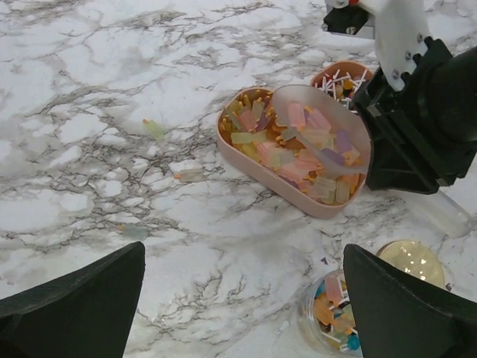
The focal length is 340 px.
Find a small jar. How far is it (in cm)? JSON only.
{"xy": [330, 332], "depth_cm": 34.8}
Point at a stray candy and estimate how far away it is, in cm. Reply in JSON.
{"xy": [150, 126], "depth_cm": 43.8}
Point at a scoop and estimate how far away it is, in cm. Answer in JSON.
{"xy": [310, 97], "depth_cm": 34.0}
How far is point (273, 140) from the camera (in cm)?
42.2
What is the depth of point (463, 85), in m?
0.20
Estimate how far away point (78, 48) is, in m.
0.47
